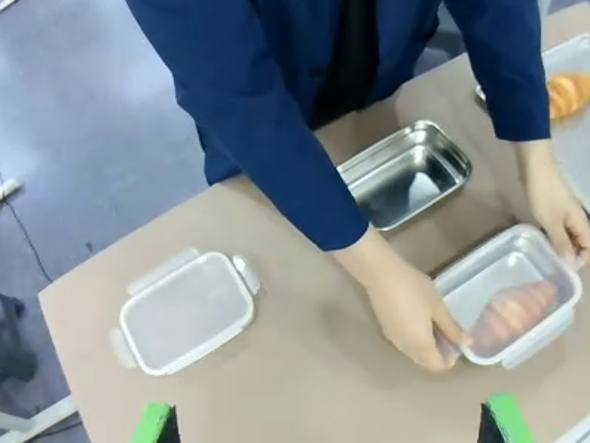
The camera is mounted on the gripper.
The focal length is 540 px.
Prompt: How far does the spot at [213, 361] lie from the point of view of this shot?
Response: Its depth is about 72 centimeters.

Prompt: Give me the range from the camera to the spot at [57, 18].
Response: 263 centimeters, roughly.

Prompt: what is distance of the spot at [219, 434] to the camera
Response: The camera is 67 centimeters from the spot at [219, 434].

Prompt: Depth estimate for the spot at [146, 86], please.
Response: Close to 223 centimeters.

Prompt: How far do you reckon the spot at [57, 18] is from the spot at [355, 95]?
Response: Just about 247 centimeters.

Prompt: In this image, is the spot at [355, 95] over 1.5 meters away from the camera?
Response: No

